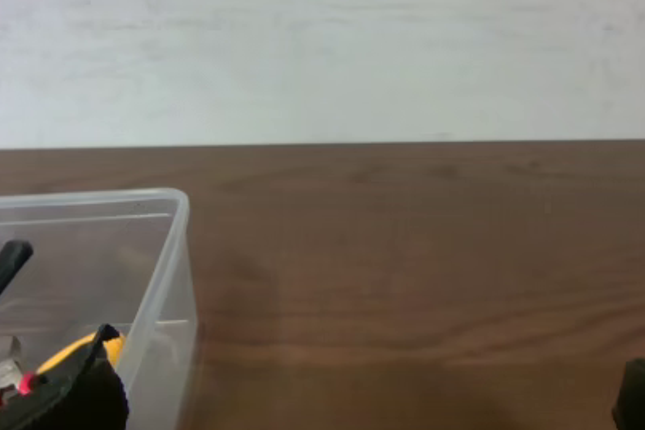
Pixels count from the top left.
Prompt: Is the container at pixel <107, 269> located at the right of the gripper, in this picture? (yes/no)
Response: No.

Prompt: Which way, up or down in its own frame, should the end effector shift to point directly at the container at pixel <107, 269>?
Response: Go down.

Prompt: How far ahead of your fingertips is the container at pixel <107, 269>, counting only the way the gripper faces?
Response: 21.5 centimetres ahead.

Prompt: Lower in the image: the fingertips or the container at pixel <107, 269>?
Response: The fingertips are lower in the image.

